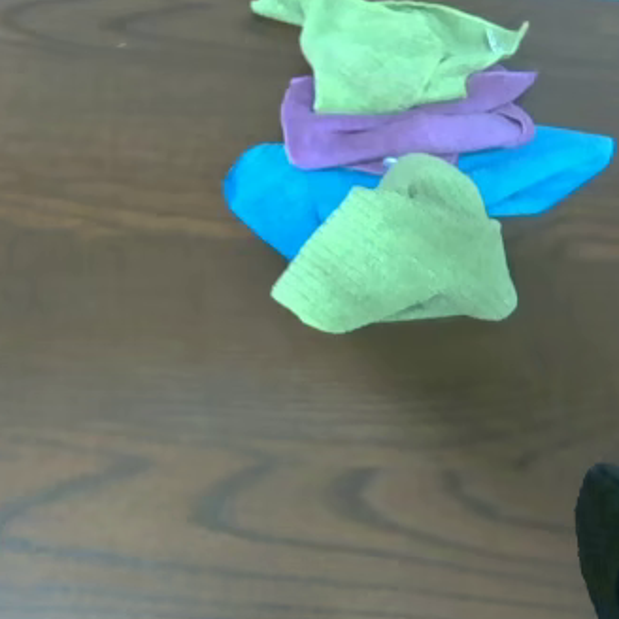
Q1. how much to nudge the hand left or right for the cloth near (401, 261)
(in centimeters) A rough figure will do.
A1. 8 centimeters right.

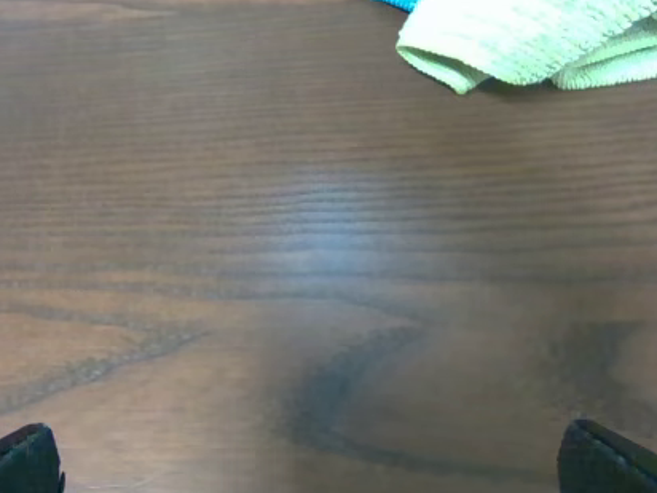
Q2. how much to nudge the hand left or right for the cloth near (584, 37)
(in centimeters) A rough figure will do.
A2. 10 centimeters right.

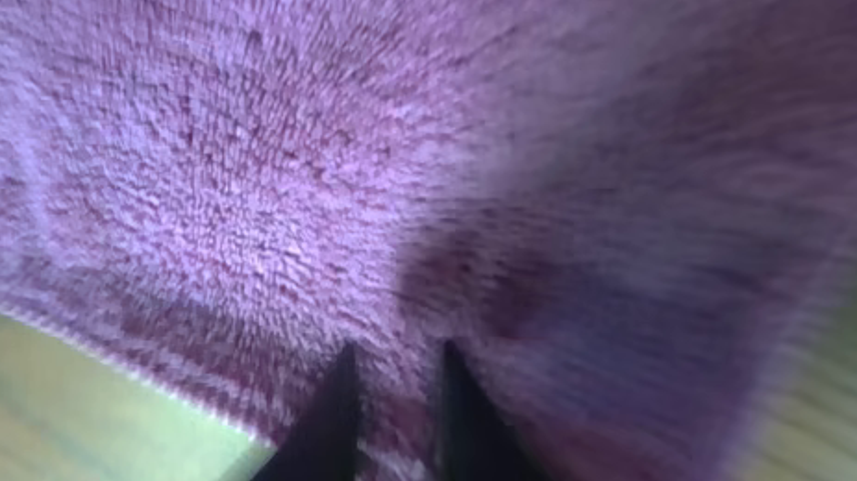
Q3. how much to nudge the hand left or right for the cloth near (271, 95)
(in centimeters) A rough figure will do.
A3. 2 centimeters left.

